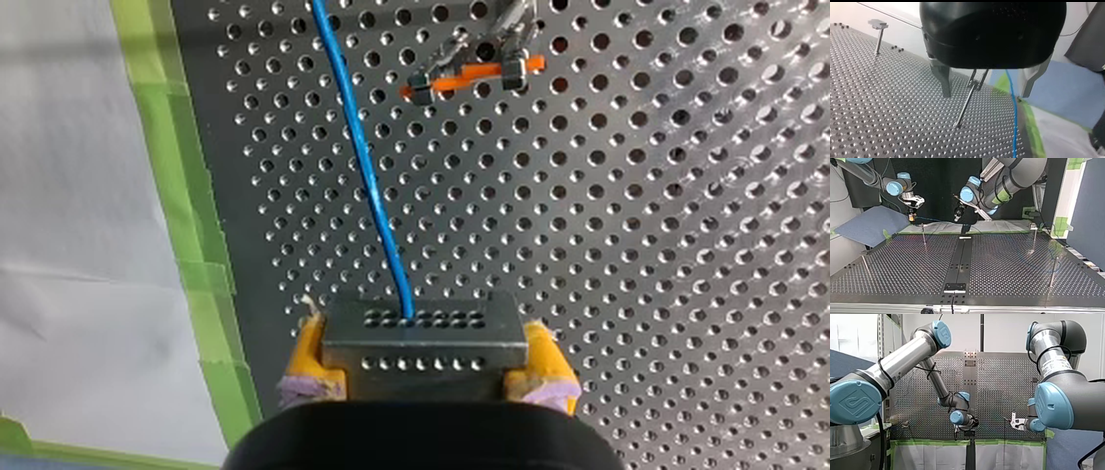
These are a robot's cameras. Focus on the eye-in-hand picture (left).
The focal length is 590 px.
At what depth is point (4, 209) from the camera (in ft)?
1.531

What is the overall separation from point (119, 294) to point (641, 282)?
1.261 feet

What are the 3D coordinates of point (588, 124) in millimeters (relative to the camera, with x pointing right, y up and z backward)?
(91, 68, -314)

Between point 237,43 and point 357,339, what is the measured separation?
0.276m

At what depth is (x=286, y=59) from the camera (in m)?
0.336

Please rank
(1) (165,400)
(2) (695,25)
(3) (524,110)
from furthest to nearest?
(1) (165,400)
(3) (524,110)
(2) (695,25)

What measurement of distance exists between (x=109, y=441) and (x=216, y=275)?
0.261 meters

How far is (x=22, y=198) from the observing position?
17.82 inches

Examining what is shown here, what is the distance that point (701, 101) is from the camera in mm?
299

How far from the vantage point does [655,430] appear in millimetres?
399

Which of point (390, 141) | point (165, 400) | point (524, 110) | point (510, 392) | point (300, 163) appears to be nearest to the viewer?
point (510, 392)

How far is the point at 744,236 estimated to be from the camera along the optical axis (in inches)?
12.69

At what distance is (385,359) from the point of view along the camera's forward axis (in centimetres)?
11.6

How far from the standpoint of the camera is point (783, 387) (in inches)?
14.19

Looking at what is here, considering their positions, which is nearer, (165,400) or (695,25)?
(695,25)

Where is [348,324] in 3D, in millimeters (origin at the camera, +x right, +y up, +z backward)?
(-14, -15, -121)

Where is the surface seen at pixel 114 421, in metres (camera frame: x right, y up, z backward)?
(-0.279, -0.157, -0.545)

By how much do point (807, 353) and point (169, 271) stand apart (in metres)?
0.424

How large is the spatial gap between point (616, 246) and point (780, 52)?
4.90 inches

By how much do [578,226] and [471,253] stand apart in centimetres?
6.7

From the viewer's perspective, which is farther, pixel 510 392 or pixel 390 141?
pixel 390 141

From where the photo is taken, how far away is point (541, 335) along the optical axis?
13.0 centimetres

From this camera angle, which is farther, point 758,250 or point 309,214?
point 309,214
